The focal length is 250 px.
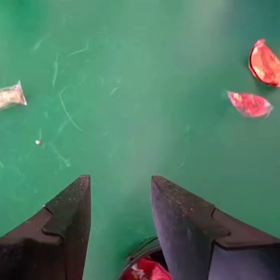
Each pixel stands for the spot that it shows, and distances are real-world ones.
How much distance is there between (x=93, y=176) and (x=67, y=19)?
0.247 meters

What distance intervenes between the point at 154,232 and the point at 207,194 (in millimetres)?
91

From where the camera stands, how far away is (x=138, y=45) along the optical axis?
0.394 meters

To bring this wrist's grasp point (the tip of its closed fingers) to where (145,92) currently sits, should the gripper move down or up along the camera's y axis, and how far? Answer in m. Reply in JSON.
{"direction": "up", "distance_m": 0.091}

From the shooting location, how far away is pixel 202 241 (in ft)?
0.219

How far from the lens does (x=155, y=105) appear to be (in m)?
0.381

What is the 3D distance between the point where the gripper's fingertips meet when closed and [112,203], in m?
0.248

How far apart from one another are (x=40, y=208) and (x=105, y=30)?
0.935 feet

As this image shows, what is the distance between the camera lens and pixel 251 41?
1.391 ft

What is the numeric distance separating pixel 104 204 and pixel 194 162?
5.56 inches

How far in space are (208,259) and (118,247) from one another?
29.9cm

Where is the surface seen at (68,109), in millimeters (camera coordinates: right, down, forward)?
(-105, -45, 359)

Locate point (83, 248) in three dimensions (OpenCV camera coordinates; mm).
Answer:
(-20, 38, 85)

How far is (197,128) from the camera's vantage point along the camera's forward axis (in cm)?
38.5

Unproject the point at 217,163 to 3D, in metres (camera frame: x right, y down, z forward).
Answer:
(0.108, 0.034, 0.380)

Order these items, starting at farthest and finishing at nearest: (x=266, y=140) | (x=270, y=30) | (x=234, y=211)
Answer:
(x=270, y=30) > (x=266, y=140) > (x=234, y=211)

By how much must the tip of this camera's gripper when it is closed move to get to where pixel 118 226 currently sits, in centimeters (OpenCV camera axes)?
(-2.2, 9.8, 23.2)

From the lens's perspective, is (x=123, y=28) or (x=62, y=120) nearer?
(x=62, y=120)

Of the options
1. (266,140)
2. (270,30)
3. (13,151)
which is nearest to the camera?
(13,151)

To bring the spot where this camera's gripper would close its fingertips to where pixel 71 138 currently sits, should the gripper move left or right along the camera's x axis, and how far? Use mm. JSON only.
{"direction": "left", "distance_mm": 90}

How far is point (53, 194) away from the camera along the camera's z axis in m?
0.335

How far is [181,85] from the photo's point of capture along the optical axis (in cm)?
39.3

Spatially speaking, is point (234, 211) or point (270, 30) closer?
point (234, 211)

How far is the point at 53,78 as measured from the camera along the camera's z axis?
36.4cm

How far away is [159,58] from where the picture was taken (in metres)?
0.395

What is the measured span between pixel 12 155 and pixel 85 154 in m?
0.104

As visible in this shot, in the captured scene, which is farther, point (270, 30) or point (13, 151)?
point (270, 30)
